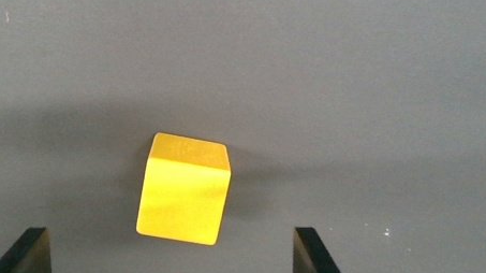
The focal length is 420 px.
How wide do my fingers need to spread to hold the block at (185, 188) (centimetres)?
around 4.9 centimetres
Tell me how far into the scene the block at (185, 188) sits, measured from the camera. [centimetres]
around 24.2 centimetres
